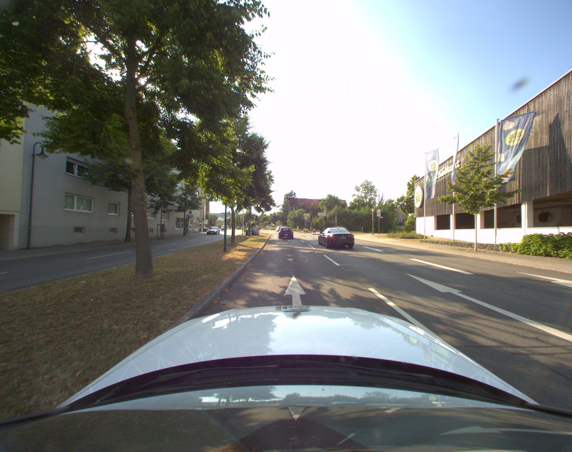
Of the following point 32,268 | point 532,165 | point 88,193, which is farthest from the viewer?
point 88,193

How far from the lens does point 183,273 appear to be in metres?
6.41

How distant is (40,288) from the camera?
495cm

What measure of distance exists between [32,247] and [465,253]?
2618 centimetres

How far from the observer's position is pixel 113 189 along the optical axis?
18.3 meters

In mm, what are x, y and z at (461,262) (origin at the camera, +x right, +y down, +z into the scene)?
(6864, 1500, 8577)

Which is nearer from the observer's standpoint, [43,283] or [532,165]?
[43,283]

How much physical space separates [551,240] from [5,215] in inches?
1163

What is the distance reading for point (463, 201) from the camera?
37.2ft

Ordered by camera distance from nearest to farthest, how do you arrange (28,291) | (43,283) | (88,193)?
(28,291)
(43,283)
(88,193)

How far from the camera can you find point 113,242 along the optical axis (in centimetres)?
2028

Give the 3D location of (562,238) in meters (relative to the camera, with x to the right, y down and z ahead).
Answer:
(11.62, 0.56, 9.12)

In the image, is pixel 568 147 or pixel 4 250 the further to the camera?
pixel 4 250

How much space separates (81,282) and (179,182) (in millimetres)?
4773

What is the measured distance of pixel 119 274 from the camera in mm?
6261

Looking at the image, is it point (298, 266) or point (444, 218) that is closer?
point (298, 266)

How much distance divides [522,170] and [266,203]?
73.6 feet

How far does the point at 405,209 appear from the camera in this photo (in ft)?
116

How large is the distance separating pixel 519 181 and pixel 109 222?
32657 mm

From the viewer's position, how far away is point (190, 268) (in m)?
7.30

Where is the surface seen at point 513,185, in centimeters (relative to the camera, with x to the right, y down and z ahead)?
(1439, -246, 1378)

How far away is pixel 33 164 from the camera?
14036 millimetres

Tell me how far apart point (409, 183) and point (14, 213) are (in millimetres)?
43575
